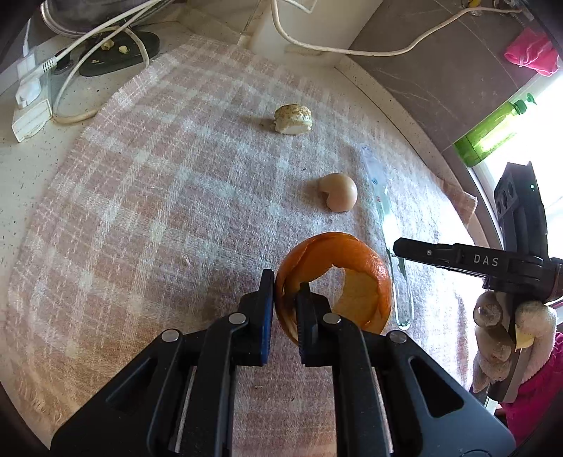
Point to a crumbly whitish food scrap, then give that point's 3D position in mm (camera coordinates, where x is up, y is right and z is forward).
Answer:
(293,118), at (99, 11, 191)

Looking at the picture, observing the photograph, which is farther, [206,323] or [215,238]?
[215,238]

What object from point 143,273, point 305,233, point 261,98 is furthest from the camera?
point 261,98

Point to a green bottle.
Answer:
(493,131)

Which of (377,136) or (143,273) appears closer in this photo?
(143,273)

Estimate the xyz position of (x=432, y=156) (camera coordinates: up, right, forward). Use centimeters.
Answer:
(14.9, 34.0, 38.8)

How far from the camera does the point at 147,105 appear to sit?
154 millimetres

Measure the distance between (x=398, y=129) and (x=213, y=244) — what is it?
476 millimetres

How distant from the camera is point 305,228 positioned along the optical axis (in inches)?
6.95

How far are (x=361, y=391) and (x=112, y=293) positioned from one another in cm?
13.5

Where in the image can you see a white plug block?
[29, 112]

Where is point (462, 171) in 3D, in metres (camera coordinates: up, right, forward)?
(0.118, 0.415, 0.361)

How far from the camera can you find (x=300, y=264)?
104mm

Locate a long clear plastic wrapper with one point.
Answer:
(382, 200)

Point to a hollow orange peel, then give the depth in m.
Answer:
(351, 267), 0.101 m

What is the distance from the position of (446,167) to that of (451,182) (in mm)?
37

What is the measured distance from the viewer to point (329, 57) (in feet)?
1.230

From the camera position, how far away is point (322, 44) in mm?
317

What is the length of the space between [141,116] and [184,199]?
3.89 inches

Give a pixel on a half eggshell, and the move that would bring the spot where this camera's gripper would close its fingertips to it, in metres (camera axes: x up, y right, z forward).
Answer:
[340,191], offset (0.062, 0.051, 0.056)

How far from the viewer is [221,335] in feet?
0.215

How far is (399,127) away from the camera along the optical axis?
40.9cm

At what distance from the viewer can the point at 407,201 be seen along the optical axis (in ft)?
0.899
